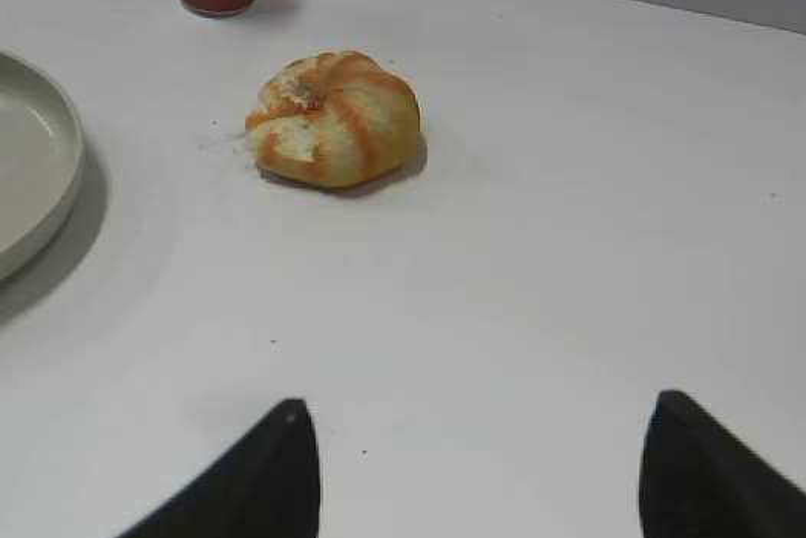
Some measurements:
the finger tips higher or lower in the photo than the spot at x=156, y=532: higher
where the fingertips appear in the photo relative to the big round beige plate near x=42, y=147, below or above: below
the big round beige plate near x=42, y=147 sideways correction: 0.25 m left
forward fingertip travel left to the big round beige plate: 0.34 m
